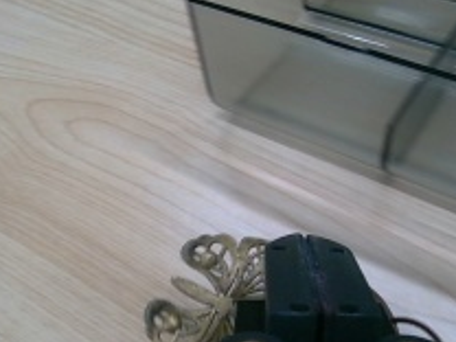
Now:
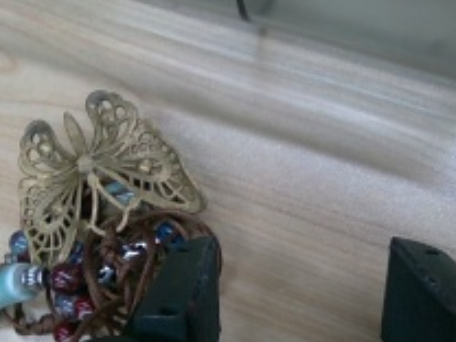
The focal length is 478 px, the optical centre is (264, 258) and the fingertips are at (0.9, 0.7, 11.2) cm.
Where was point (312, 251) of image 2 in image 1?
out of view
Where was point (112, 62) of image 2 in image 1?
[427, 263]
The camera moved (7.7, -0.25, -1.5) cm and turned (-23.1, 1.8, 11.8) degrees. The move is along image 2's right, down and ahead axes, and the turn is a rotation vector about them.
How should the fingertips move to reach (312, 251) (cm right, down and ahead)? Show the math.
Match in image 1: out of view, so can't triangulate
Depth by eye ≈ 12.0 cm
Right of the camera = (x - centre x) · depth / focal length = (312 - 264) · 12.0 / 478 = 1.2 cm
Down from the camera = (y - centre y) · depth / focal length = (251 - 258) · 12.0 / 478 = -0.2 cm
From the fingertips = (right, down, depth) - fingertips = (1.2, -0.2, 12.0) - (0.9, 0.7, 11.2) = (0.3, -0.9, 0.8) cm
Would the fingertips close on that exact spot? maybe
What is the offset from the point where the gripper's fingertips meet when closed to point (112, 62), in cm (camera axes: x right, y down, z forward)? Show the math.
Match in image 1: (427, 263)
Lens distortion: small
With the camera's turn undone = (427, 263) rotated by (23.1, -1.8, -11.8) degrees = (401, 26)
Disparity in x = 401 - 112 = 289 px
Pixels from centre = 401 - 264 = 137 px
Depth = (focal length · move right - pixels from centre · move ahead) / disparity = (478 · 7.7 - 137 · (-1.5)) / 289 = (3680.6 - (-205.5)) / 289 = 3886.1 / 289 = 13.4 cm
Right of the camera = (x - centre x) · depth / focal length = (112 - 264) · 13.4 / 478 = -4.3 cm
Down from the camera = (y - centre y) · depth / focal length = (62 - 258) · 13.4 / 478 = -5.5 cm
From the fingertips = (right, down, depth) - fingertips = (-4.3, -5.5, 13.4) - (0.9, 0.7, 11.2) = (-5.2, -6.2, 2.2) cm
Would the fingertips close on that exact spot? no
